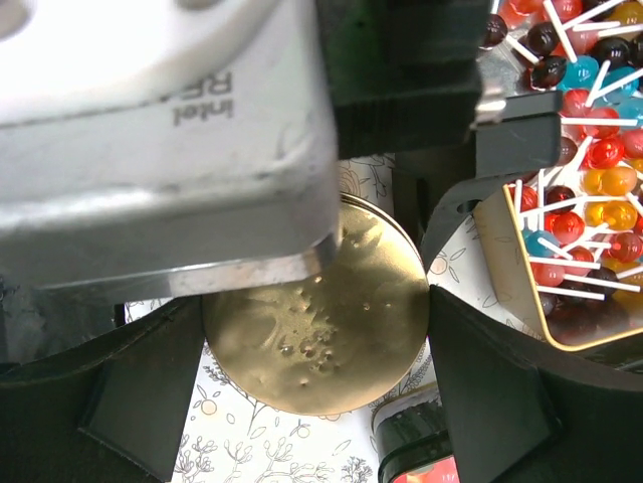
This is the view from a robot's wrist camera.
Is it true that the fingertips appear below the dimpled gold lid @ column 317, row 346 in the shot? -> no
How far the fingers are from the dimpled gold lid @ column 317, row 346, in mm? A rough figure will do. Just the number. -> 19
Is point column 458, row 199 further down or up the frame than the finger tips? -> up
